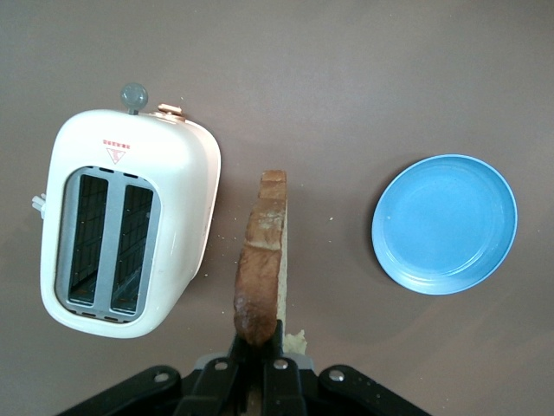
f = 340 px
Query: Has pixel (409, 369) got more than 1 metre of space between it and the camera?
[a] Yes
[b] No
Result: b
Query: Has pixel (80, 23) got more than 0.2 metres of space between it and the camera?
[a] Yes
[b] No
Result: a
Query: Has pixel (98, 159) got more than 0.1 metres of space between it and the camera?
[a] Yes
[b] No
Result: a
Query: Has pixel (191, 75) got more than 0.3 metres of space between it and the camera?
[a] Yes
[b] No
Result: a
